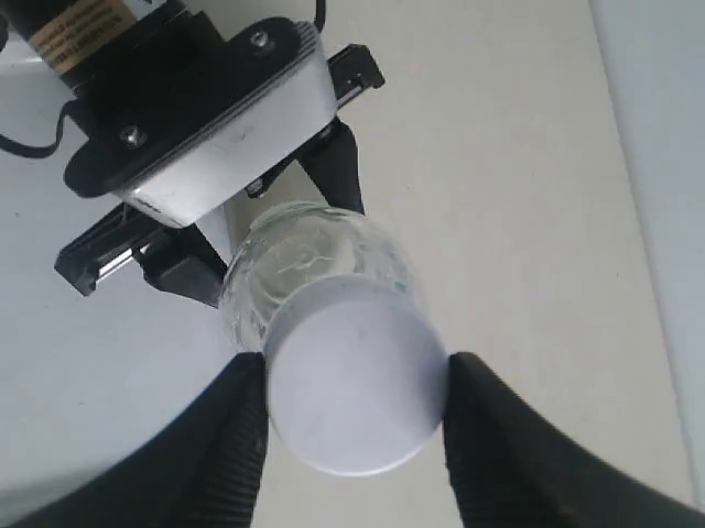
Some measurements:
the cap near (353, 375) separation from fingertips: 1.8 cm
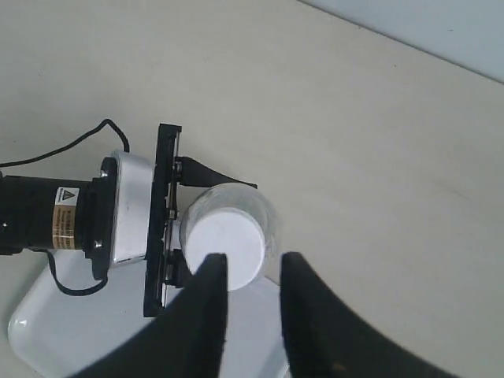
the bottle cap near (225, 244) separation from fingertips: 6.5 cm
